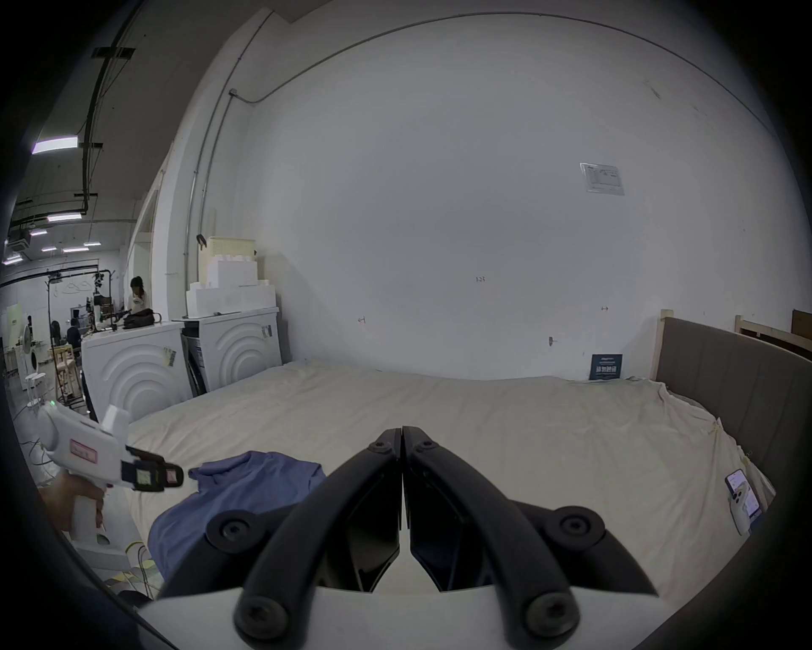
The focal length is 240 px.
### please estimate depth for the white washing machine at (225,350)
Approximately 106.1 centimetres.

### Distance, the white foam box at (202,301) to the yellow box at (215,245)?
Approximately 44.6 centimetres.

